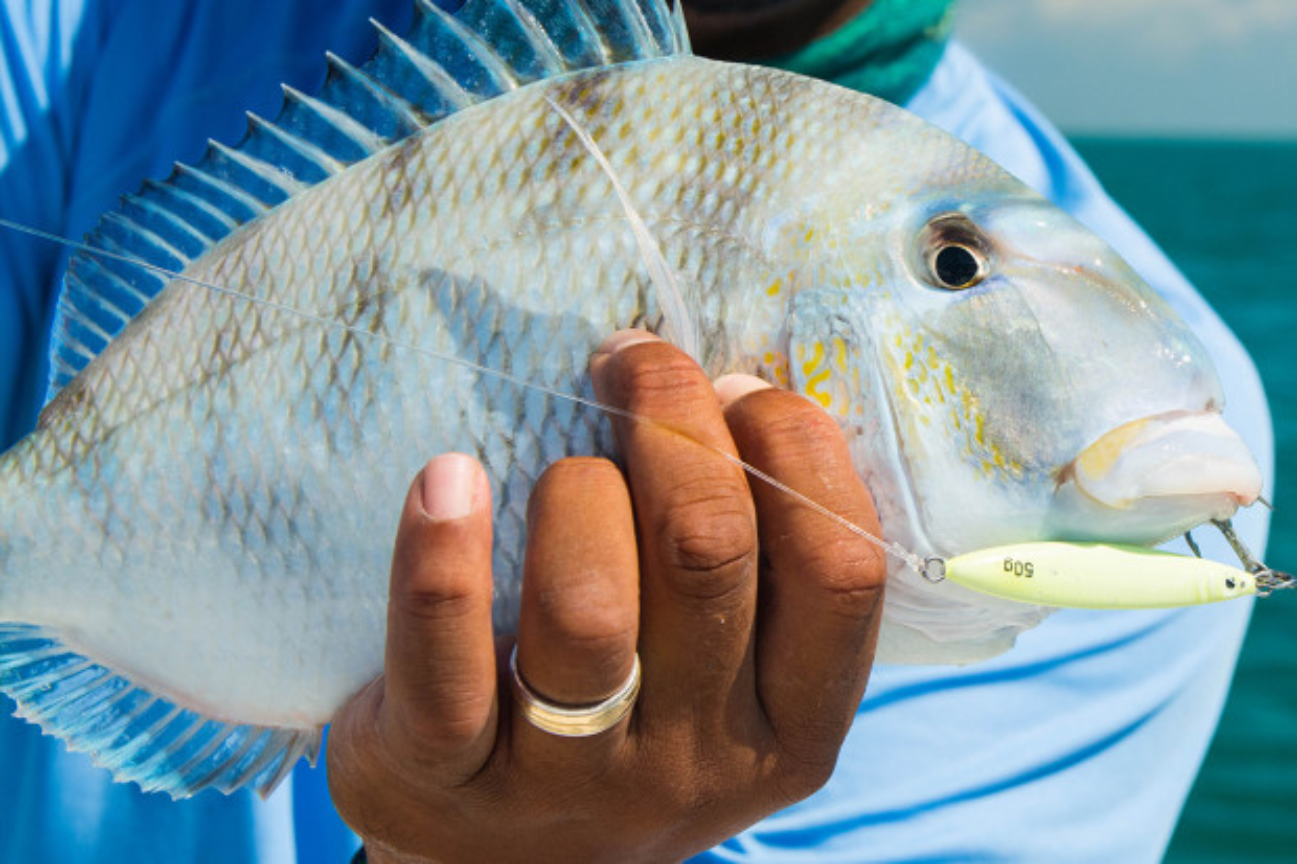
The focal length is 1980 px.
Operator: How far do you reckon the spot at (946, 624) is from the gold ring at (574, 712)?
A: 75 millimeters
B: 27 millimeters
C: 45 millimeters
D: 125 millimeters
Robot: A
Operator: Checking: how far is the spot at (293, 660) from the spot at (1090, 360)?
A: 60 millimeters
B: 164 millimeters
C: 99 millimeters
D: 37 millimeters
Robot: B
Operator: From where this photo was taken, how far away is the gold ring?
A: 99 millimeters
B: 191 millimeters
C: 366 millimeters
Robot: C
